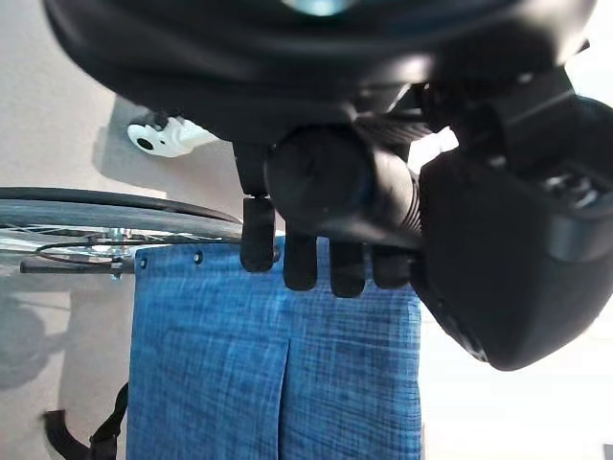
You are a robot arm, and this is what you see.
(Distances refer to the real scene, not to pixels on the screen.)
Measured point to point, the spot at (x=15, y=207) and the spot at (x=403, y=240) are 179 millimetres apart.
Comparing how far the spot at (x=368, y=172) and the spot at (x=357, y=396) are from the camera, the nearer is the spot at (x=368, y=172).
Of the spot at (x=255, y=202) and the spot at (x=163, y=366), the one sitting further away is the spot at (x=163, y=366).
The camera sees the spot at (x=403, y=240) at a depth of 94 millimetres.
